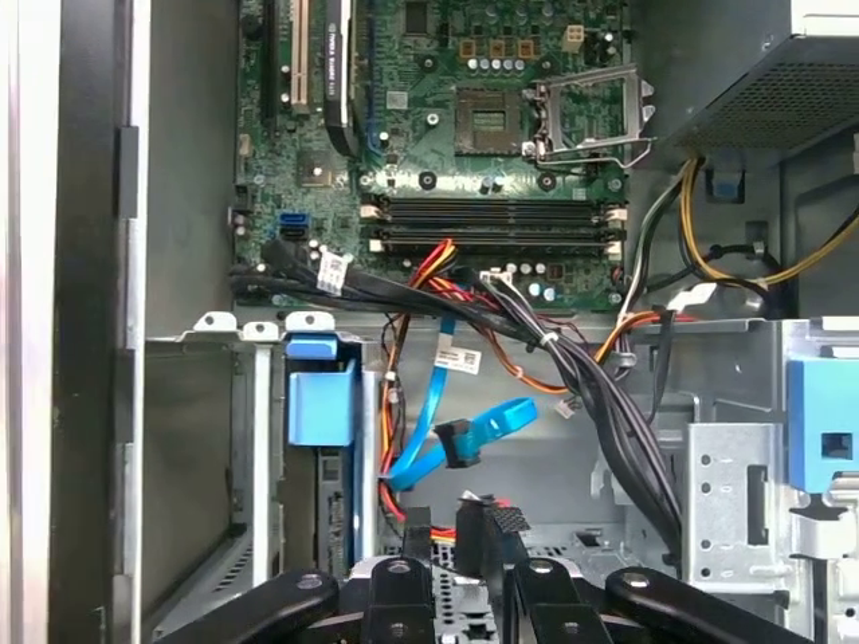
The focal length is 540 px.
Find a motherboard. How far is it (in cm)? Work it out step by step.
Pixel: (400, 121)
Endpoints: (237, 144), (621, 156)
Span in the image = sqrt((621 - 237)^2 + (156 - 144)^2) = 384 px
True span: about 23.6 cm
Depth = focal length * true span / span in the image = 540 * 23.6 / 384 = 33.2 cm
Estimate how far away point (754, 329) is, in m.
0.203
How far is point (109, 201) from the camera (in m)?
0.174
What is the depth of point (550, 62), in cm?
33.4
